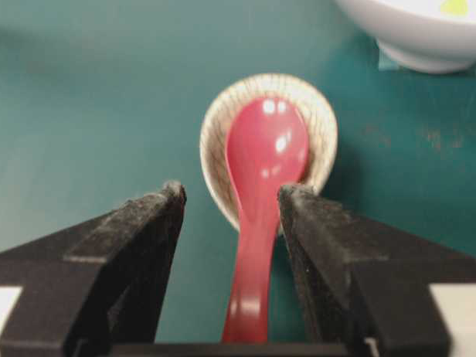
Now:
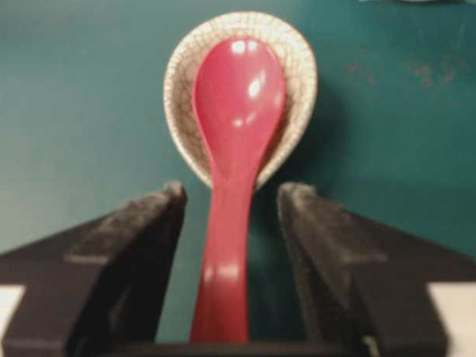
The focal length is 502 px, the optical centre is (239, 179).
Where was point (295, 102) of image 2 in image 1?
[317, 158]
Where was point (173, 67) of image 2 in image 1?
[209, 119]
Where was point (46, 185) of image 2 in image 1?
[89, 218]
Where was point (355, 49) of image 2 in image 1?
[373, 113]
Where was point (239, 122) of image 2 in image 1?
[266, 173]
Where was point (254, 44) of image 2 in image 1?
[283, 105]
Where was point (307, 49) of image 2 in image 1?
[330, 111]
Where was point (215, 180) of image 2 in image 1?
[242, 223]
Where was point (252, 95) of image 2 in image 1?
[278, 150]
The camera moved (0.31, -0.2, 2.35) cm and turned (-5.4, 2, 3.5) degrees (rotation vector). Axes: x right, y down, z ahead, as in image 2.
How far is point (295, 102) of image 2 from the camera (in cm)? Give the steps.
Match in image 1: (317, 158)
Lens distortion: small
With the camera's turn undone = (317, 158) rotated by (5.4, -2, -3.5) degrees = (297, 106)
Shift in y = 106 - 102 = 4 px, too small to triangulate
Depth ≈ 20.0 cm
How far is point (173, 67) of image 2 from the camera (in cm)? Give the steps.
Match in image 1: (209, 119)
Lens distortion: small
With the camera's turn undone = (209, 119) rotated by (5.4, -2, -3.5) degrees = (186, 73)
Shift in x = 186 - 173 = 13 px
Pixels from centre = 186 - 239 = -53 px
Depth = (focal length · move right - pixels from centre · move ahead) / shift = (502 · 0.31 - (-53) · 2.35) / 13 = (155.62 - (-124.55)) / 13 = 280.17 / 13 = 21.6 cm
